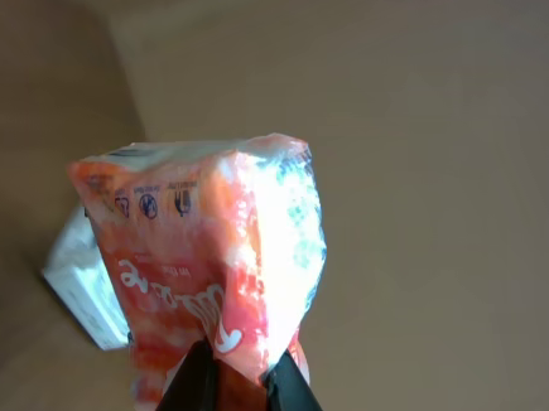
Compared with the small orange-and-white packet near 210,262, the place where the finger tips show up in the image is lower.
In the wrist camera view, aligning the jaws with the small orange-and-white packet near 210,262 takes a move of 6 millimetres left and 30 millimetres up.
